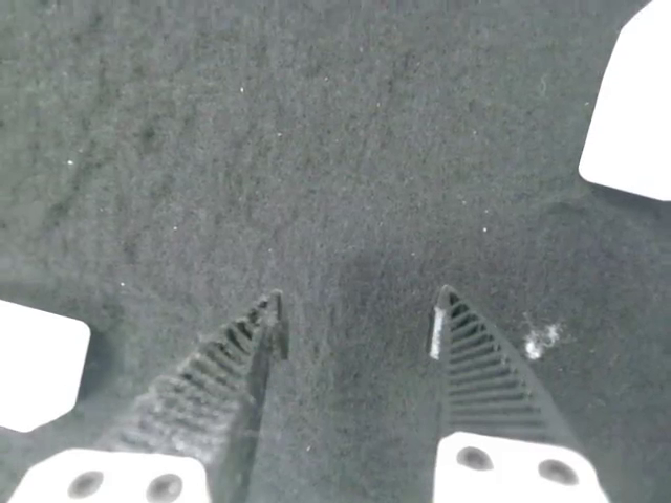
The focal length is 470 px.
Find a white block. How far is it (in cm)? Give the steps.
Pixel: (43, 345)
Edge pixels: (45, 312), (45, 423)
Size in the image = 423 - 312 = 111 px
True size ~ 3.5 cm
Depth = focal length * true size / size in the image = 470 * 3.5 / 111 = 14.8 cm
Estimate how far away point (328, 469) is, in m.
0.15
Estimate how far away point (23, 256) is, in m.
0.15
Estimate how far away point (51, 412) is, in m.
0.15
